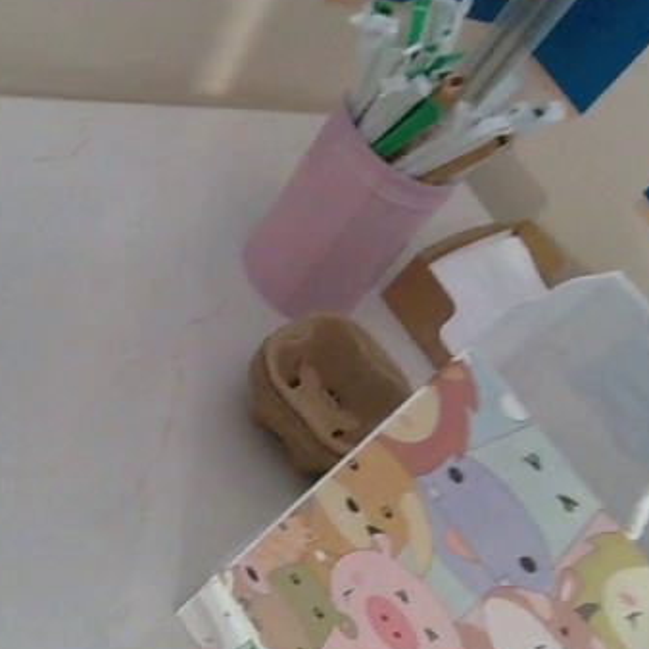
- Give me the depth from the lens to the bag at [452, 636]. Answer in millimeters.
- 276 mm.
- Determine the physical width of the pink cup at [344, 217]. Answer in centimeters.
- About 9.5 cm, judging by the image.
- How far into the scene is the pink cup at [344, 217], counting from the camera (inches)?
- Approximately 20.7 in.
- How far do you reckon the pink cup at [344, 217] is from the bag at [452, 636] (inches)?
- The distance is about 13.0 in.
